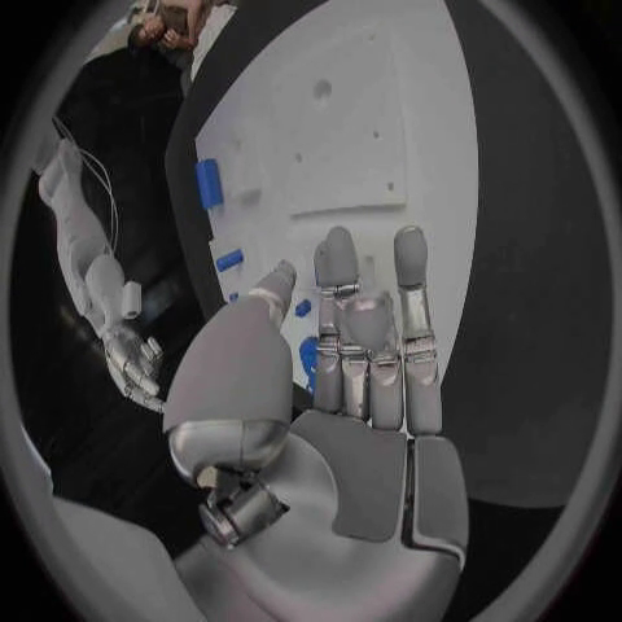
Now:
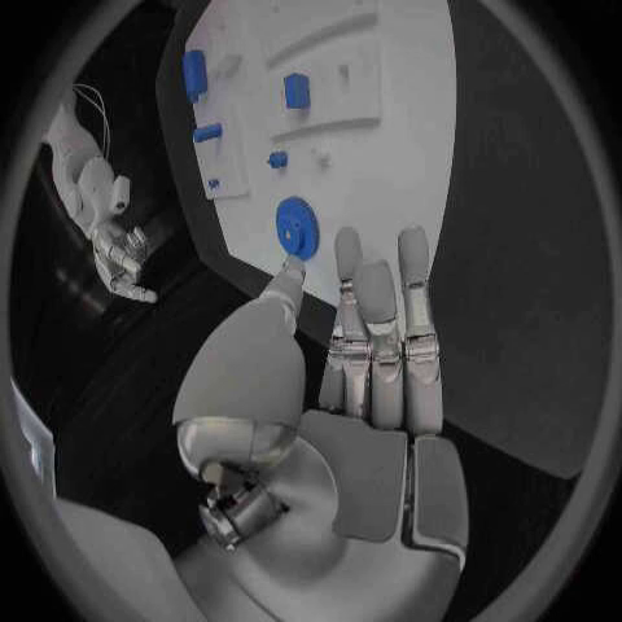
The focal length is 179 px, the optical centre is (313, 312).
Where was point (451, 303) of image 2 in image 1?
[454, 431]
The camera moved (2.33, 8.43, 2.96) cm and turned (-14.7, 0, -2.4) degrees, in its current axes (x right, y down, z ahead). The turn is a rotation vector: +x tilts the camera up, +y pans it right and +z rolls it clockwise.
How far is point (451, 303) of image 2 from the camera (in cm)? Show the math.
In image 1: (454, 431)
Lens distortion: too large to triangulate
Estimated depth ≈ 14.8 cm
